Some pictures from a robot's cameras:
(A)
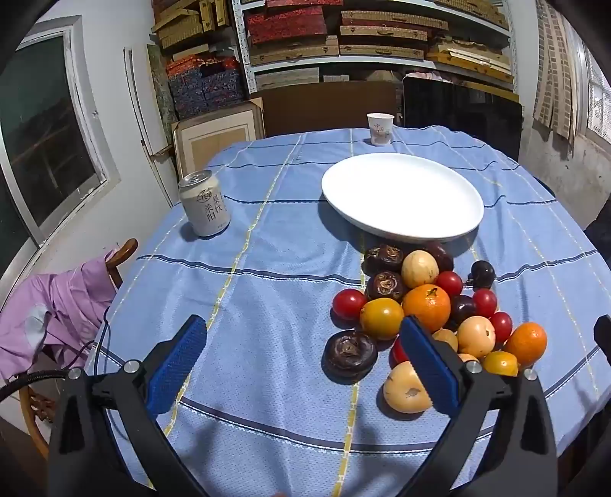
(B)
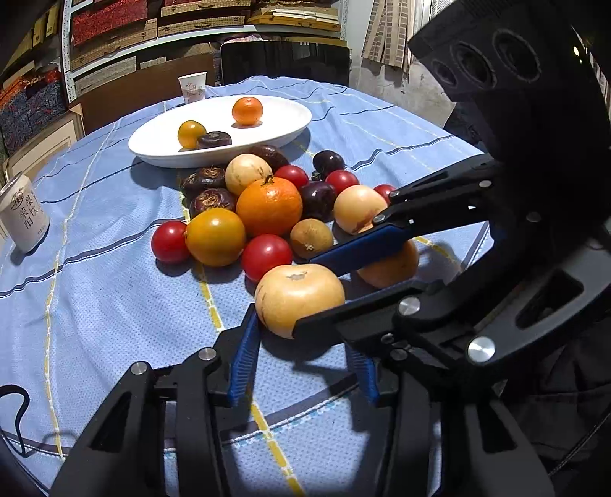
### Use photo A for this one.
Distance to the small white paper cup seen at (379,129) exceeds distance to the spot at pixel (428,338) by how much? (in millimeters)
~438 mm

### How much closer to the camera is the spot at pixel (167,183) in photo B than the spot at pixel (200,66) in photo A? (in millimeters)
913 mm

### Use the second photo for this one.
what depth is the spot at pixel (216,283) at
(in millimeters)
~141 mm

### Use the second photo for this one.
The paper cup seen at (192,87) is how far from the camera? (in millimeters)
~415 mm

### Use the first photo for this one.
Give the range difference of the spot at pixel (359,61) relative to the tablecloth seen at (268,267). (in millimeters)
~743 mm

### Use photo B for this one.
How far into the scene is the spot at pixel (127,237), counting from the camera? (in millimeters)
~162 mm

